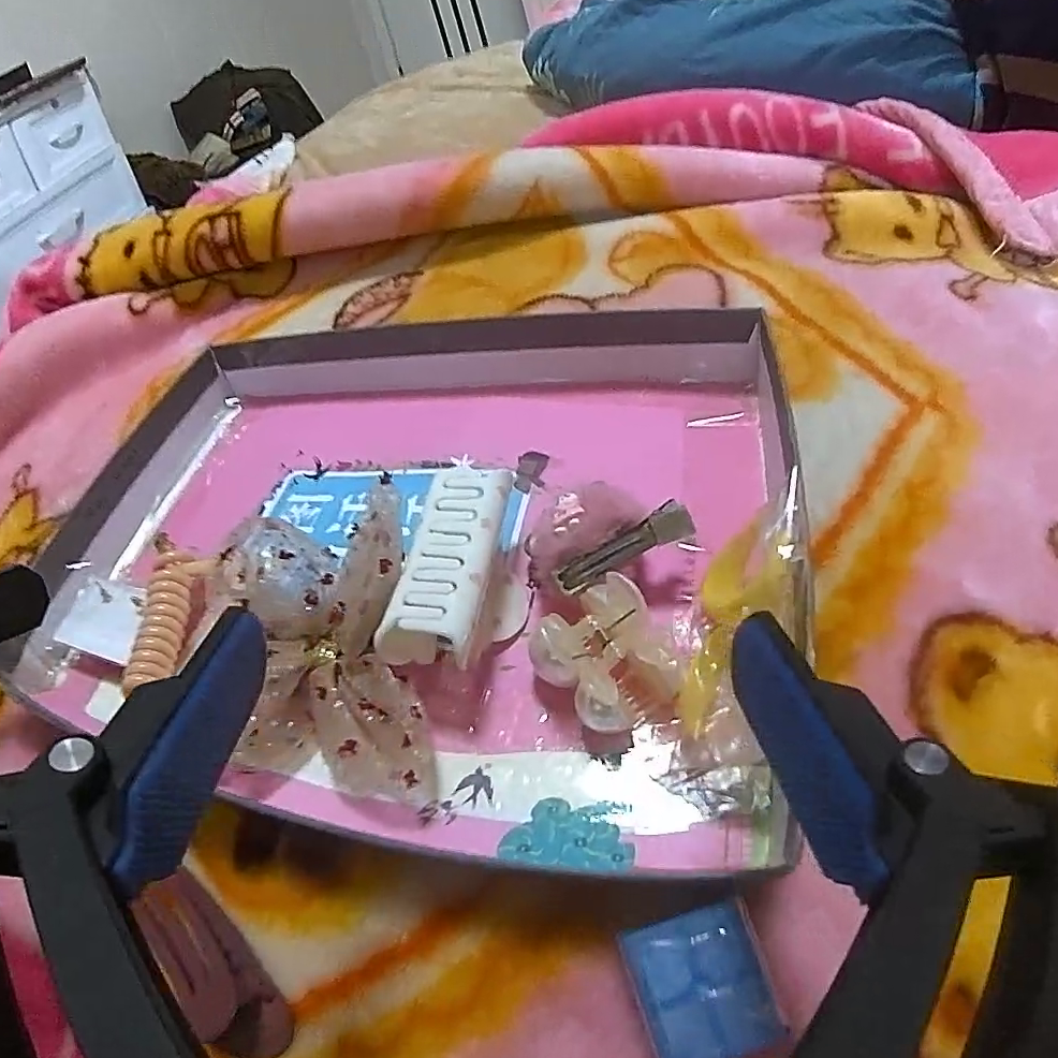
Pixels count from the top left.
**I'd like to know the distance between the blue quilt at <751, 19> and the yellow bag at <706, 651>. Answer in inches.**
Taking depth into account, the blue quilt at <751, 19> and the yellow bag at <706, 651> are 21.4 inches apart.

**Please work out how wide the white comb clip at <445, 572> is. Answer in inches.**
The white comb clip at <445, 572> is roughly 1.1 inches across.

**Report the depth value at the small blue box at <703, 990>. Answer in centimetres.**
From the lens, the small blue box at <703, 990> is about 10.4 centimetres away.

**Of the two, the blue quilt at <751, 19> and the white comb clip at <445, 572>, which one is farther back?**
Comparing the blue quilt at <751, 19> with the white comb clip at <445, 572>, the object at greater depth is the blue quilt.

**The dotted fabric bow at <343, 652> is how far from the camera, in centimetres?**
In this image, the depth of the dotted fabric bow at <343, 652> is roughly 19.6 centimetres.

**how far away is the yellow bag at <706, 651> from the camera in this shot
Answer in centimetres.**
From the lens, the yellow bag at <706, 651> is about 17.4 centimetres away.

